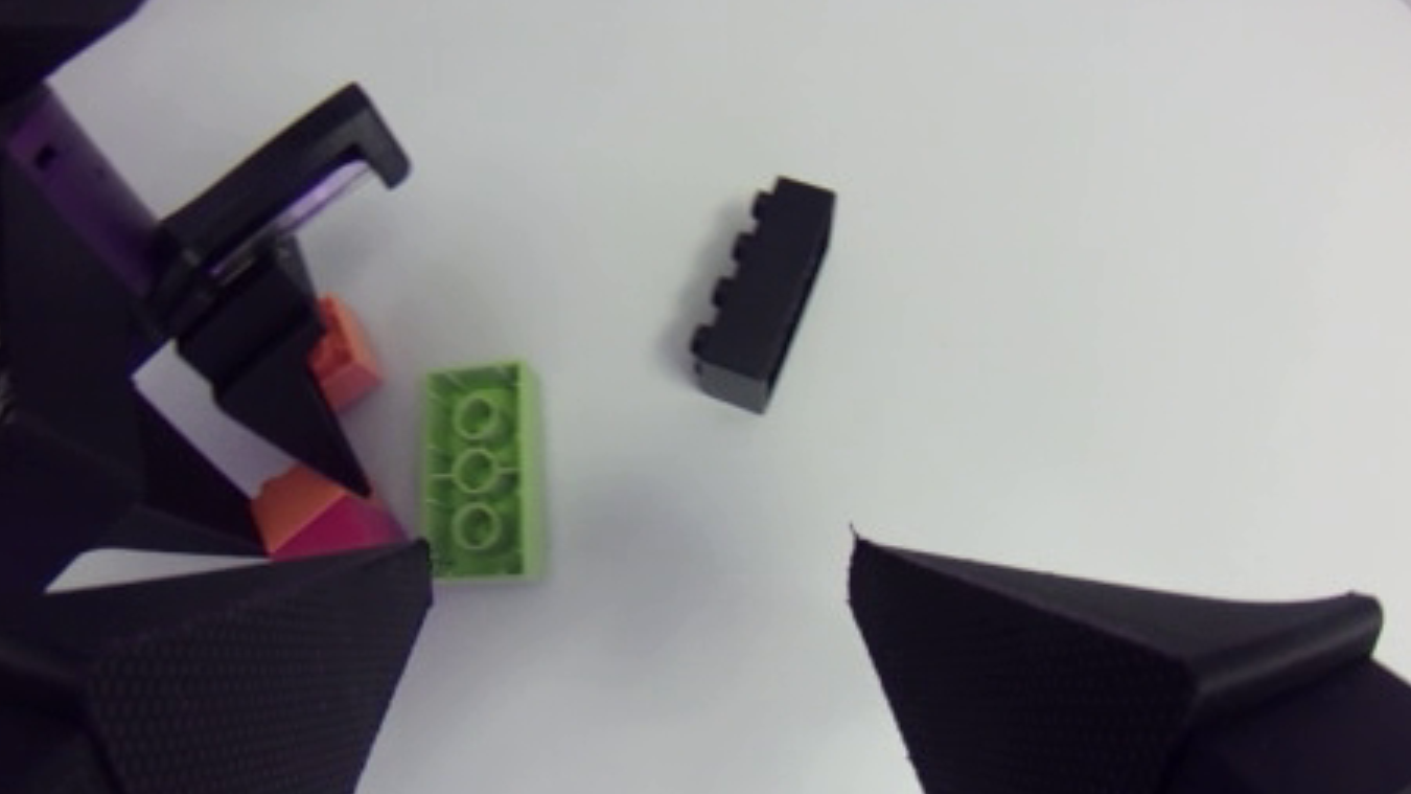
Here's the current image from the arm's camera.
> Let me know the depth of the green brick. In centimeters, please. Answer in JSON.
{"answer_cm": 20.8}
> Longest visible extent of the green brick (centimeters)? Answer in JSON.
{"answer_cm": 6.3}
